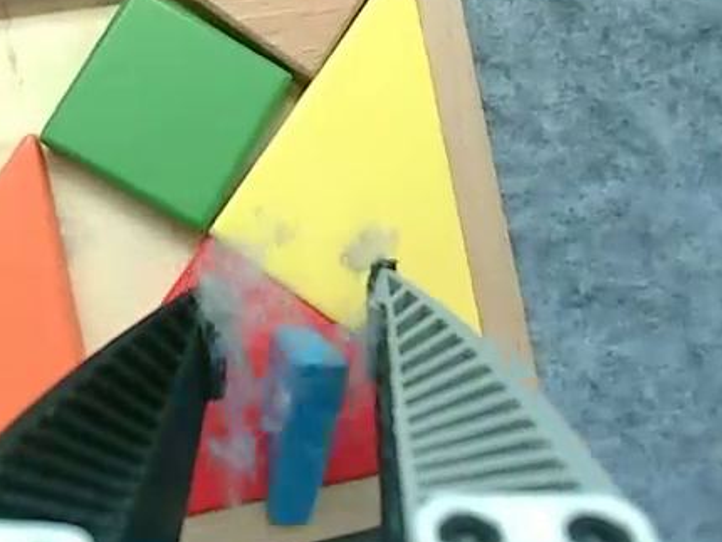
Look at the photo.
**Question:** If a visual-servo error is the green square's pixel position minus the orange parallelogram's, does the x part of that error point right or left?
**Answer:** right

**Question:** If fog creeps into the image from the bottom edge, which of the orange parallelogram or the green square is swallowed first?
**Answer:** the orange parallelogram

**Question:** Turn this picture upside down. Is the green square then on the right or left of the orange parallelogram?
**Answer:** left

**Question:** To spot the square wooden tray seen at [470, 121] near the end of an edge-to-edge sweep of the photo, should the sweep begin at the right or left edge?
**Answer:** left

**Question:** Of two statements, 'the square wooden tray seen at [470, 121] is left of the centre' and 'the square wooden tray seen at [470, 121] is right of the centre', which is false, the first or the second?
**Answer:** the first

